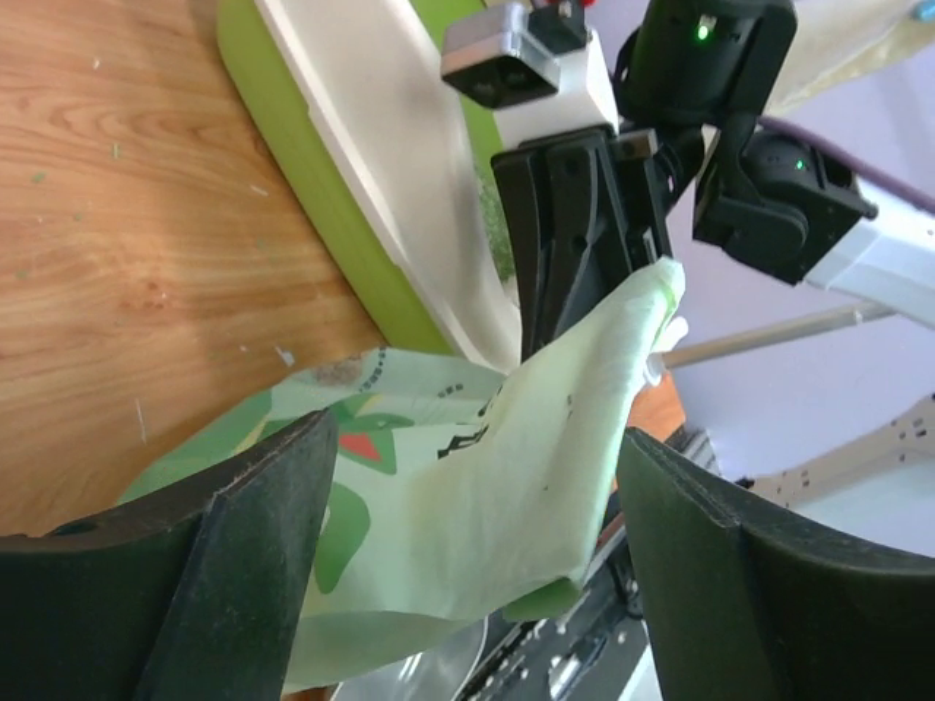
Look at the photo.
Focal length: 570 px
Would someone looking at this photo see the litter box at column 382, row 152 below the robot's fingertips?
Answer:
no
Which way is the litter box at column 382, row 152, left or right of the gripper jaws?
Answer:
left
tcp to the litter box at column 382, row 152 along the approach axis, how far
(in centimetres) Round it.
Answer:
22
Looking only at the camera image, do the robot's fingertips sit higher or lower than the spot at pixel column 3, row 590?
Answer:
higher
